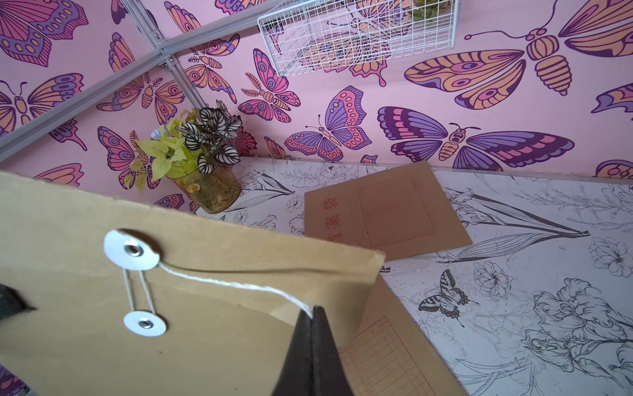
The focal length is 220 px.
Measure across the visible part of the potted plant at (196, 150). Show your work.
Physical span ~ 35.7 cm
Edges: (181, 115), (223, 210)
Span in pixels = sqrt((223 - 181)**2 + (210 - 115)**2) = 104 px
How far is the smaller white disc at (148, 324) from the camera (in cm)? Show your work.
Physical span ~ 2.5 cm
Edges: (123, 318), (166, 328)
Span in pixels = sqrt((166 - 123)**2 + (328 - 318)**2) = 44 px
Distance from the camera = focal length * physical span / span in pixels = 220 * 2.5 / 44 = 12.5 cm
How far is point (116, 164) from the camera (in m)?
0.636
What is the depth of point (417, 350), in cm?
35.4
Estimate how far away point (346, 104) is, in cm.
58.0
